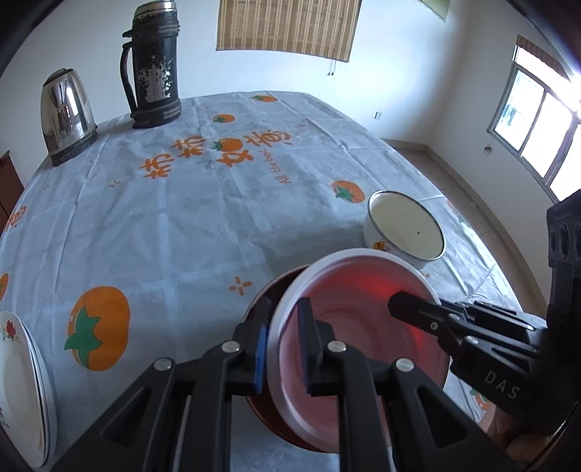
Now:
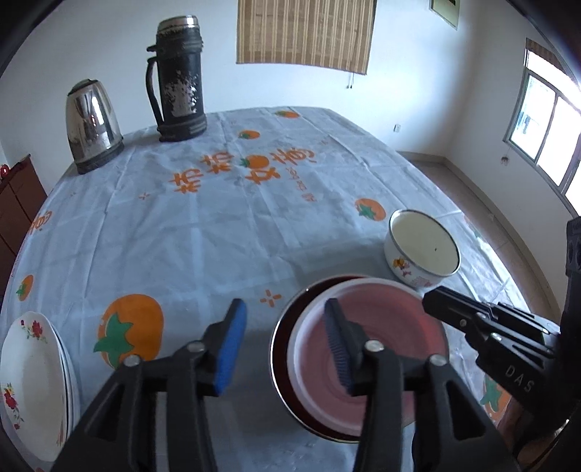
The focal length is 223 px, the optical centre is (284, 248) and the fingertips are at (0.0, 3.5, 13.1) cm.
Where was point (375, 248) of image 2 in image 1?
[353, 231]
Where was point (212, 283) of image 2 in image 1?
[179, 271]
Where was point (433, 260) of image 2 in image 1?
[416, 243]
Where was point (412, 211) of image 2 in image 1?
[393, 192]
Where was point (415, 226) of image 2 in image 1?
[396, 208]
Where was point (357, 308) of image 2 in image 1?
[336, 293]
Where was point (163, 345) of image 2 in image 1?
[130, 339]
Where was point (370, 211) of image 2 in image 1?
[348, 193]
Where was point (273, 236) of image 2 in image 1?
[243, 220]
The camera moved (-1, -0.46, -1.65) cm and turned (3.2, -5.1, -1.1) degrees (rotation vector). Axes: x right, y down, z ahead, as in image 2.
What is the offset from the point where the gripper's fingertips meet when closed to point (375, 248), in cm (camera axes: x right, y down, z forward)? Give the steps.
Same point in image 1: (353, 231)
Lens distortion: small
Corrected for the turn = (353, 231) rotated by (-3.2, 5.1, 1.1) degrees = (375, 245)
Parallax in y = 245 − 248 = -3 px, too small to triangulate
Depth by eye ≈ 27.4 cm
Right of the camera ≈ 11.9 cm
Down from the camera ≈ 0.0 cm
From the fingertips = (right, down, depth) − fingertips = (11.9, 0.0, 27.4) − (0.0, 3.5, 13.1) = (11.9, -3.5, 14.3) cm
Between the fingers? no
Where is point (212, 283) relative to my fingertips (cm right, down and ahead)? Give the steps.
Same point in image 1: (179, 271)
Lens distortion: too large to triangulate
Depth by eye ≈ 22.5 cm
Right of the camera ≈ -7.5 cm
Down from the camera ≈ 3.7 cm
From the fingertips = (right, down, depth) − fingertips = (-7.5, 3.7, 22.5) − (0.0, 3.5, 13.1) = (-7.5, 0.2, 9.4) cm
Between the fingers? no
